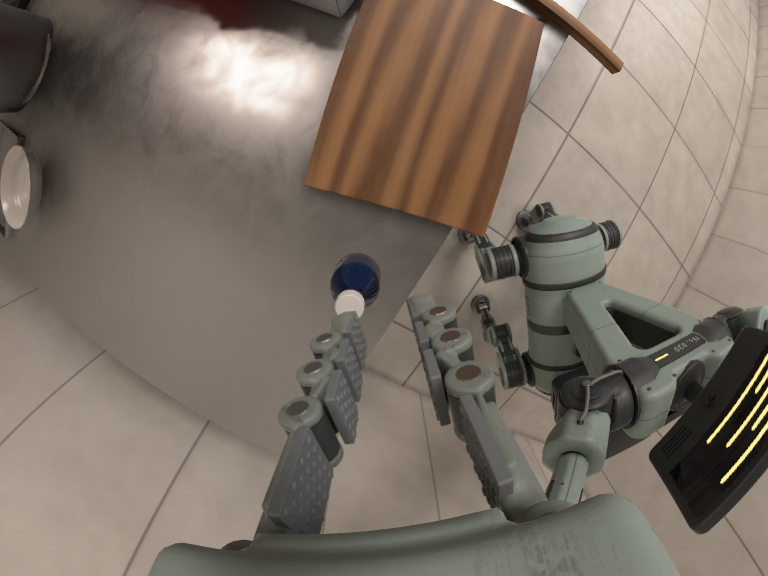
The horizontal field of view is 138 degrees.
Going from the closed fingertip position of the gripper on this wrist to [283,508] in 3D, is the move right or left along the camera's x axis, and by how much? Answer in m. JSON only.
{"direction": "left", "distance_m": 0.024}

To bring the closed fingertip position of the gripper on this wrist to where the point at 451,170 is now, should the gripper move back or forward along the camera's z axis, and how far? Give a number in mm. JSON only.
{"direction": "forward", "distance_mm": 252}

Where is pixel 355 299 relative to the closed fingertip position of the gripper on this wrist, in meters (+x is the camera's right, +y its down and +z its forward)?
(-0.032, -0.012, 0.194)

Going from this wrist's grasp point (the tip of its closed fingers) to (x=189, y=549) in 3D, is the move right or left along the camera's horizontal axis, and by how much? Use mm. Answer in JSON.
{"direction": "left", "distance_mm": 35}

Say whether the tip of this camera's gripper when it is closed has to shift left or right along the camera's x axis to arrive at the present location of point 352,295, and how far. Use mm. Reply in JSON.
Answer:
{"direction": "left", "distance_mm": 35}

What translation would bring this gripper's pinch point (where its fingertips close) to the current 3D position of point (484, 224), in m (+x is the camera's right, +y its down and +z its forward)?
(0.139, -0.113, 0.276)

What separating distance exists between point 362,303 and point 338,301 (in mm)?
26

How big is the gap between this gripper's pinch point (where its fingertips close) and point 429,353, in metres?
0.043

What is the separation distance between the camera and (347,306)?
344mm

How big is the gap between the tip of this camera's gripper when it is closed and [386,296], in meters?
0.332

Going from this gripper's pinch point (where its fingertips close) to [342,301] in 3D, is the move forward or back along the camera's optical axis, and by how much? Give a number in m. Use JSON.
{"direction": "forward", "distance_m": 0.195}

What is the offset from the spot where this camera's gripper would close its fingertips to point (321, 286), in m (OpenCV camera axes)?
(-0.095, -0.027, 0.326)

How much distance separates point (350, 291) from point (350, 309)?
0.066ft

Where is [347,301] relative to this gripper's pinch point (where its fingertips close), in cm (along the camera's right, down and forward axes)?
(-4.1, -1.0, 19.5)

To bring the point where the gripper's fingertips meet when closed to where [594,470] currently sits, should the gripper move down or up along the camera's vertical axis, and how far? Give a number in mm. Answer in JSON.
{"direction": "down", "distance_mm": 230}

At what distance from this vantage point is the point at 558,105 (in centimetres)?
114.2

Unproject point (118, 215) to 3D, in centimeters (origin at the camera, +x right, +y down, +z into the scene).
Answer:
(-48.1, -13.1, 42.6)

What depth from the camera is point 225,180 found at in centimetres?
41.8

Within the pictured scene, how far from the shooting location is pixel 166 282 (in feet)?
1.540
